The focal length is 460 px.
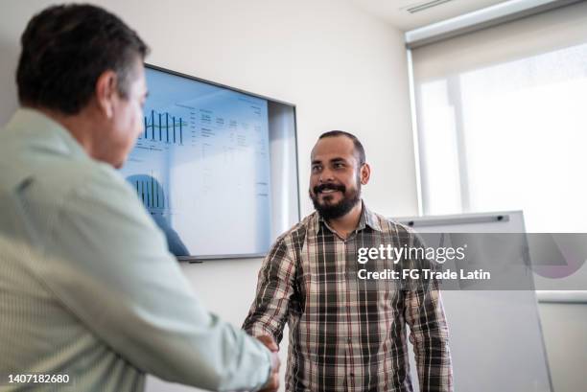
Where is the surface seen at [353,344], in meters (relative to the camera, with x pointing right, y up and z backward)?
(0.20, -0.51, -1.55)

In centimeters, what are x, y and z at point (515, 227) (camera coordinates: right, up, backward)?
(133, -19, -273)

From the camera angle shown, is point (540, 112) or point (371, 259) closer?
point (371, 259)

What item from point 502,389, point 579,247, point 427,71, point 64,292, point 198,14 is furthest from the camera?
point 427,71

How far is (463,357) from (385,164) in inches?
58.5

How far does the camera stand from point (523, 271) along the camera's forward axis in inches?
104

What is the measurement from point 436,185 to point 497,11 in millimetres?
1452

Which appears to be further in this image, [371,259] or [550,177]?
[550,177]

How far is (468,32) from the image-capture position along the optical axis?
3.75 meters

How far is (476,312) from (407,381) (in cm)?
129

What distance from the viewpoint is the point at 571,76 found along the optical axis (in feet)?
10.9

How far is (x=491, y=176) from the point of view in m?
3.61

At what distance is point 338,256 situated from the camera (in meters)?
1.67

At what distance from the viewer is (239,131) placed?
227 cm

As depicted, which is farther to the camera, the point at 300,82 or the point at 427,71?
the point at 427,71

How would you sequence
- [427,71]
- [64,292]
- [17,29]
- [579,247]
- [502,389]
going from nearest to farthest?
1. [64,292]
2. [17,29]
3. [502,389]
4. [579,247]
5. [427,71]

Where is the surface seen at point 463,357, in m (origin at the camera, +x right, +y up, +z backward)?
(1.00, -0.95, -2.69)

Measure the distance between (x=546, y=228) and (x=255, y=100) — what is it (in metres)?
2.35

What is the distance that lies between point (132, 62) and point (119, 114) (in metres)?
0.09

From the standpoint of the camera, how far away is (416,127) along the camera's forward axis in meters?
3.97

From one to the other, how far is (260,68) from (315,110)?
522 millimetres

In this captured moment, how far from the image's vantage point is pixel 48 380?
63 cm

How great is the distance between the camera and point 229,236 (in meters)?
2.18
